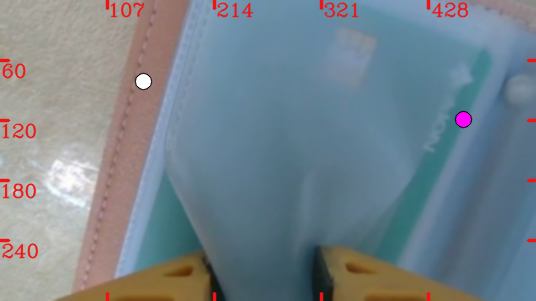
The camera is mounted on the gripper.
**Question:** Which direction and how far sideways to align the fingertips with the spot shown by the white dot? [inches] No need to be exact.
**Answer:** 1 in left.

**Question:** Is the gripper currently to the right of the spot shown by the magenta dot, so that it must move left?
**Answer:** No.

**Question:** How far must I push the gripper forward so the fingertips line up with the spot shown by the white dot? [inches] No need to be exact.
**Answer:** 1 in.

